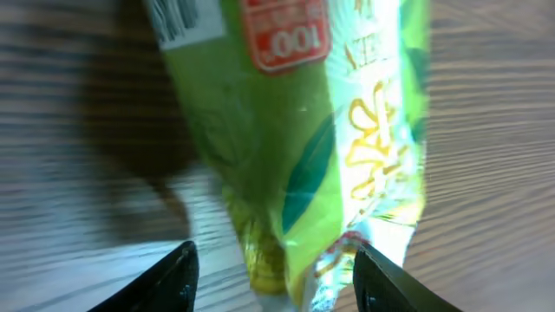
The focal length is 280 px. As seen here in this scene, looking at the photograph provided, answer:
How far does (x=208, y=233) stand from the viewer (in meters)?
0.11

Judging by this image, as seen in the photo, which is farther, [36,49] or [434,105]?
[434,105]

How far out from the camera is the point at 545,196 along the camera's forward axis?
21.7 centimetres

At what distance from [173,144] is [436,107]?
12.0cm

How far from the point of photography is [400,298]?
0.06 m

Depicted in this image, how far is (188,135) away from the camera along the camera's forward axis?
9.1cm

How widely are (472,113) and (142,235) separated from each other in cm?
16.4

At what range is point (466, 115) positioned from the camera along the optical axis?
0.14m

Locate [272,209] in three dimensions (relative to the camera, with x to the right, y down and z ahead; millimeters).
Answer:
(-1, 13, 69)

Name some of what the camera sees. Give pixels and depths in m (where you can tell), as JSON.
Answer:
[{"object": "barcode", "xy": [177, 21]}, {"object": "red label", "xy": [286, 35], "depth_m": 0.054}, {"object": "green packet", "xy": [295, 130], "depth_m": 0.061}]

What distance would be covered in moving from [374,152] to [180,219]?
70 millimetres

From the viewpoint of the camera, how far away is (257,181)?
68mm

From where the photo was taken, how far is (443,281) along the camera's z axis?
0.20m

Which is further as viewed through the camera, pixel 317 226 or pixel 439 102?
pixel 439 102

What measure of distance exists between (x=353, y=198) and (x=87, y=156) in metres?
0.08

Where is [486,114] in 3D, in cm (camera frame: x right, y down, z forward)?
(11.5, -2.2, 15.1)

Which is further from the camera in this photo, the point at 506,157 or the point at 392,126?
the point at 506,157

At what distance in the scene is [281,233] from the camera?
72mm
